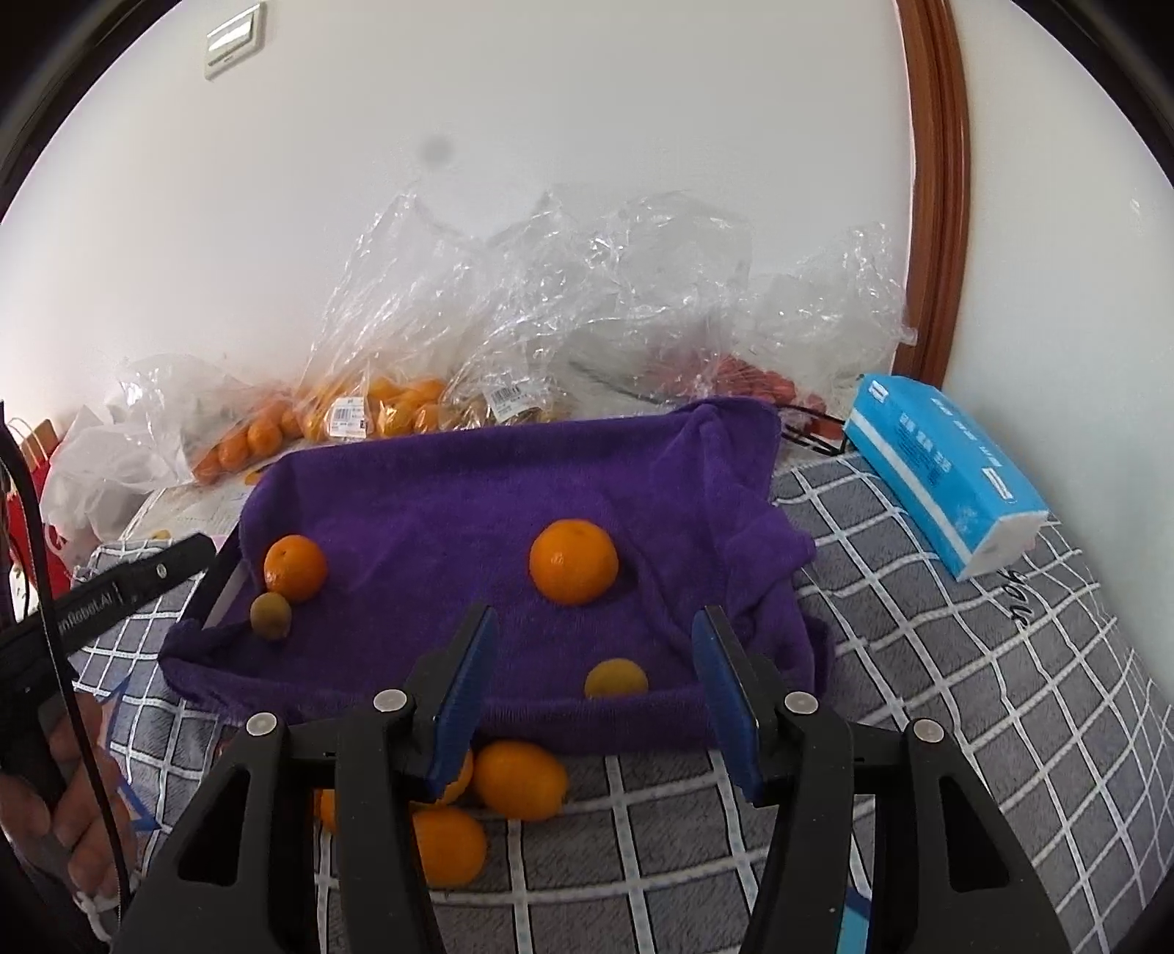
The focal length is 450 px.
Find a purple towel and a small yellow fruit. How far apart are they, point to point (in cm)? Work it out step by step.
Purple towel: pixel (430, 525), depth ≈ 27.8 cm
Small yellow fruit: pixel (617, 677), depth ≈ 17.1 cm
Gap in the image plane ≈ 12.8 cm
Depth gap = 27.8 - 17.1 = 10.7 cm
Straight-line distance = sqrt(gap in the image plane^2 + depth gap^2) = sqrt(12.8^2 + 10.7^2) = 16.7 cm
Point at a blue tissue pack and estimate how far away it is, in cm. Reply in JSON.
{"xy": [960, 488], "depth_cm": 20.1}
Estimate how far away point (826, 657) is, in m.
0.18
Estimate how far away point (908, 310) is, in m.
0.43
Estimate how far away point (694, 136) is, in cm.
32.8
